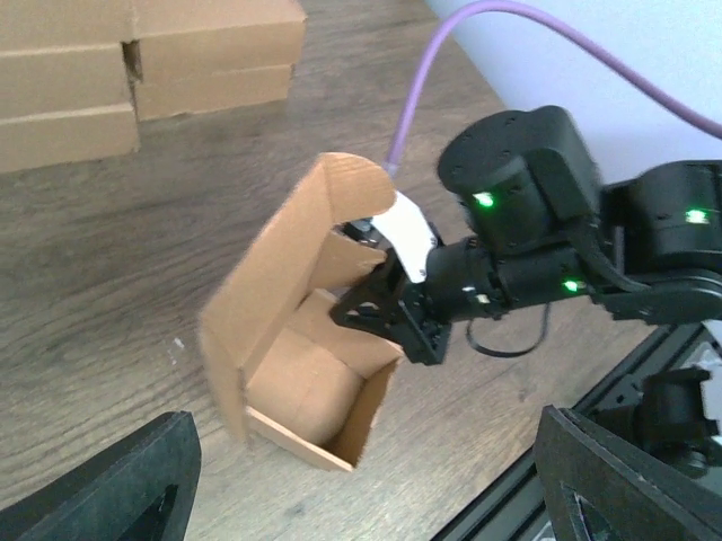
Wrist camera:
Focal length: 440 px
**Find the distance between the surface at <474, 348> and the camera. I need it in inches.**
It's 19.7 inches away.

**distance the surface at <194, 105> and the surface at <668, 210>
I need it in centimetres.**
About 46.3 centimetres apart.

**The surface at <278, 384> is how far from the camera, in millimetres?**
Somewhere near 398 millimetres.

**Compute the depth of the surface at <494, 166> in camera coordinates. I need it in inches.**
Its depth is about 8.7 inches.

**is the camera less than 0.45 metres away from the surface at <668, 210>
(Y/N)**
Y

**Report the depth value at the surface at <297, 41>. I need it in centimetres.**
About 49.0 centimetres from the camera.

